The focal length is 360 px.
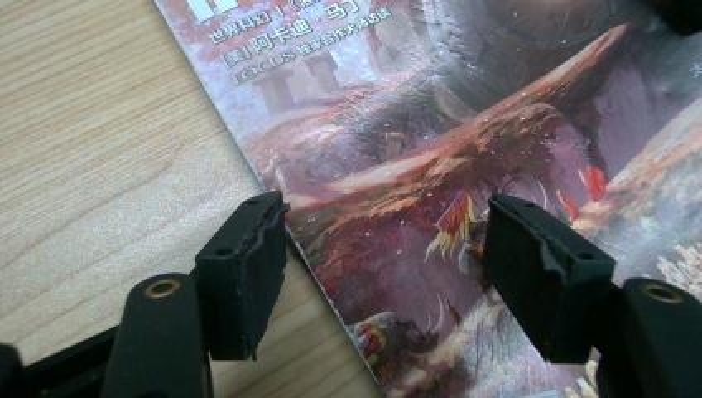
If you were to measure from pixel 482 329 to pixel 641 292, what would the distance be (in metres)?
0.050

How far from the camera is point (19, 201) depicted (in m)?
0.103

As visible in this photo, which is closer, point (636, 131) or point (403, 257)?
point (403, 257)

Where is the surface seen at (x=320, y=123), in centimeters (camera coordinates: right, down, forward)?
(-1.0, -2.5, 11.8)

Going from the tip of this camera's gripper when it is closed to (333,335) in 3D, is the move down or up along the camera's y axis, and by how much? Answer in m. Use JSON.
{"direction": "down", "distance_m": 0.032}

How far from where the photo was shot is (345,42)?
12.8 cm

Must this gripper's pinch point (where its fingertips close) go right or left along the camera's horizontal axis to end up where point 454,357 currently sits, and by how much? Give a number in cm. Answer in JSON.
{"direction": "right", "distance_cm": 1.9}

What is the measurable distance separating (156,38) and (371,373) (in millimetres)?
128

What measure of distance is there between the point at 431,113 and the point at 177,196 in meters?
0.086

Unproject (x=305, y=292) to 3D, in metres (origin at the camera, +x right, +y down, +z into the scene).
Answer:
(-0.013, 0.027, 0.104)

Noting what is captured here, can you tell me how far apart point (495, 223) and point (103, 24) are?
14.1 cm

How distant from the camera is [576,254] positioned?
65mm

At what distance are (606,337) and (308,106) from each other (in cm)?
9.9

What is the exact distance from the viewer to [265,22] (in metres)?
0.128

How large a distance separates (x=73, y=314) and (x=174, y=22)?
0.097 metres

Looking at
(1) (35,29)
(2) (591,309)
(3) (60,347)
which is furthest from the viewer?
(1) (35,29)

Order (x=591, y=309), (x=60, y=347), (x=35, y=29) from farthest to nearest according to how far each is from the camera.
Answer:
(x=35, y=29) → (x=60, y=347) → (x=591, y=309)

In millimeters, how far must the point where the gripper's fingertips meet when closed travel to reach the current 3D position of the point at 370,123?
33

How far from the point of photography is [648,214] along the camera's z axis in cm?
12.0

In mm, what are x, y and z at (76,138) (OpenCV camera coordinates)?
(-84, -19, 109)

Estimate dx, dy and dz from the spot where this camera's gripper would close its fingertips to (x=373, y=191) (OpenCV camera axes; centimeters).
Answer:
(-0.3, -0.9, 0.1)

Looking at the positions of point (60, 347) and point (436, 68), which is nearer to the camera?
point (60, 347)

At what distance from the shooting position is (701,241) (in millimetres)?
120

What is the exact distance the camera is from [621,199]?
12.1cm

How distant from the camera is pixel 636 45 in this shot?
5.19 inches

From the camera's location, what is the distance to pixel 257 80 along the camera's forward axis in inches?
4.75

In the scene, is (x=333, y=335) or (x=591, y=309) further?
(x=333, y=335)
